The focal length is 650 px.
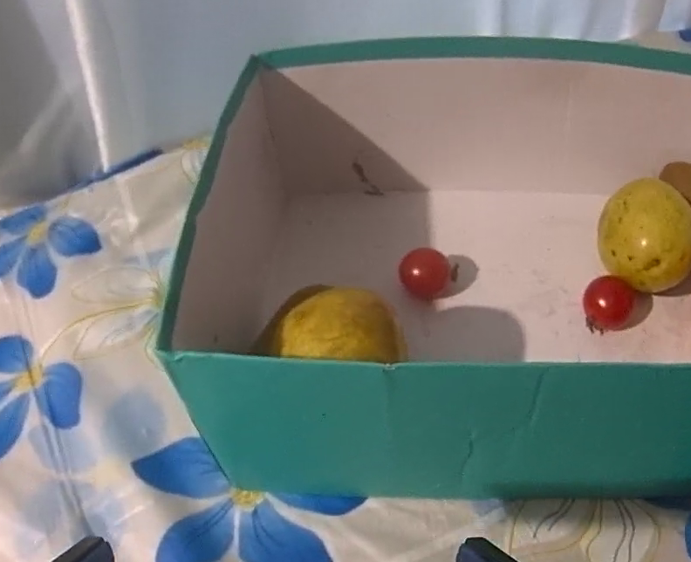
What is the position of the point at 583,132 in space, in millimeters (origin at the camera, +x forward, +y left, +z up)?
(362, -140, 91)

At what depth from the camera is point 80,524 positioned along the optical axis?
0.911ft

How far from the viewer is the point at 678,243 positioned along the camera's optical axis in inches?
11.69

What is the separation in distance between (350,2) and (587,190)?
205 mm

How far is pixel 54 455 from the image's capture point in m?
0.307

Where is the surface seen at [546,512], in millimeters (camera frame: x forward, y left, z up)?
(265, -90, -98)

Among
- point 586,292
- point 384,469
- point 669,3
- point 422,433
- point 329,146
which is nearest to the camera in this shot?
point 422,433

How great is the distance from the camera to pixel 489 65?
33.8 cm

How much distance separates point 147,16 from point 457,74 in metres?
0.188

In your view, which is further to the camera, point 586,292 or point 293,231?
point 293,231

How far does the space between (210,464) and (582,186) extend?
0.276 m

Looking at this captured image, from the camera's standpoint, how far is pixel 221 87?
439 millimetres

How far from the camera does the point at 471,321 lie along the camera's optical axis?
13.24 inches

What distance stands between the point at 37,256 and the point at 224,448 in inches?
9.15

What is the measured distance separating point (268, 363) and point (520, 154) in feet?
0.797

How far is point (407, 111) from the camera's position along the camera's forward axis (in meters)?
0.365

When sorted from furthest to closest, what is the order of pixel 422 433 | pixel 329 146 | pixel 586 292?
pixel 329 146, pixel 586 292, pixel 422 433

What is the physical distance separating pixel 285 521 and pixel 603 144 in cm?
27.8

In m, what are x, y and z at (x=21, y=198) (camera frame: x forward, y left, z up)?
(0.419, 0.225, 0.065)

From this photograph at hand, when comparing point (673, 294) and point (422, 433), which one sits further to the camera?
point (673, 294)

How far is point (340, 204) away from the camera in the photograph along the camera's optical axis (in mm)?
405

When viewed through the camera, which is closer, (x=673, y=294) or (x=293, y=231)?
(x=673, y=294)

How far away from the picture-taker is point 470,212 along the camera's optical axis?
39.0cm
